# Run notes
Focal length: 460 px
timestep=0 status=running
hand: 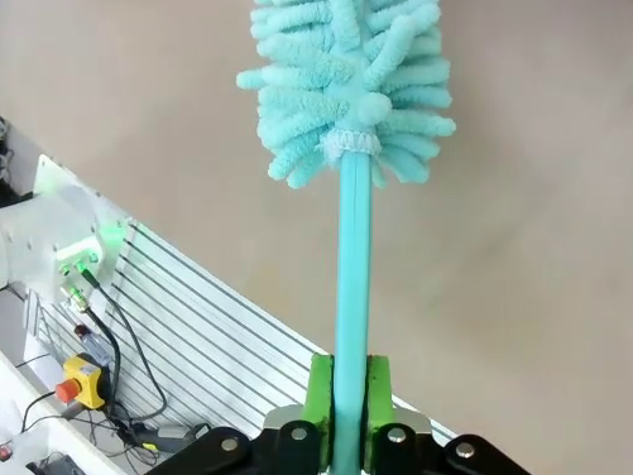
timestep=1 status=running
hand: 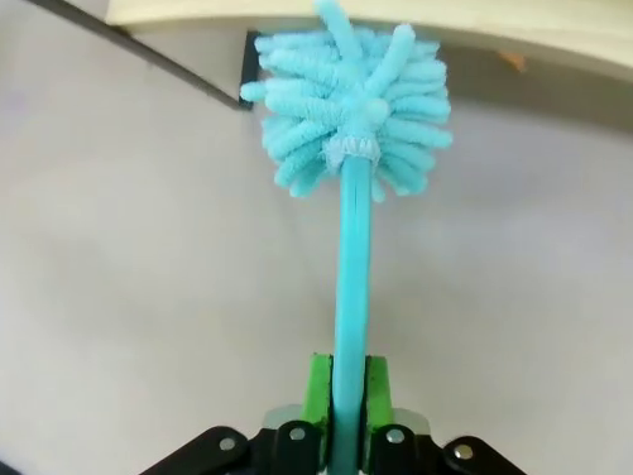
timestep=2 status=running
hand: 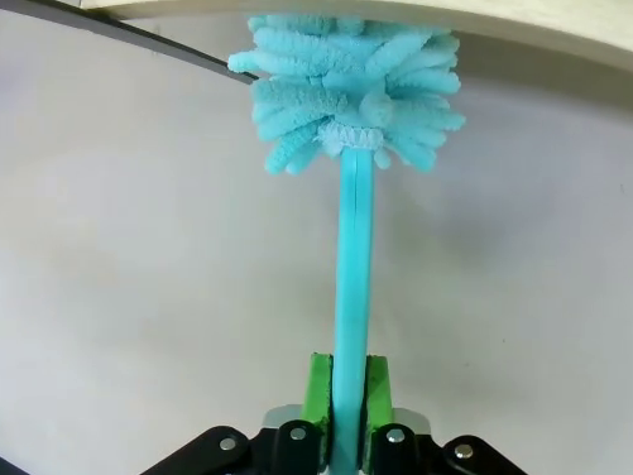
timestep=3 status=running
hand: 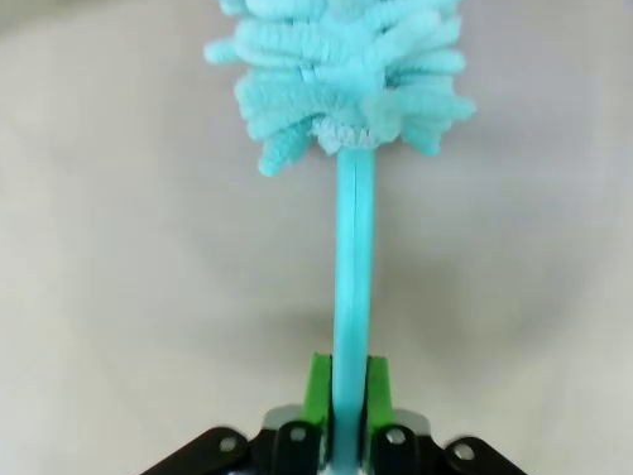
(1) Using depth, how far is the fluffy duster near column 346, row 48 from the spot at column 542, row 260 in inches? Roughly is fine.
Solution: ~5 inches
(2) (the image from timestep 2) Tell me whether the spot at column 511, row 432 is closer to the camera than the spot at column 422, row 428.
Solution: Nope
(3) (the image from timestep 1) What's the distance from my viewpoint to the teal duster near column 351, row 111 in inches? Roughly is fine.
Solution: ~5 inches
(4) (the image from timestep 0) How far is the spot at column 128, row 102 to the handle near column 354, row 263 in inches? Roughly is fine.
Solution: ~17 inches
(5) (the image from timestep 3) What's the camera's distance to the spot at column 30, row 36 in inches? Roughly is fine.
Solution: ~9 inches
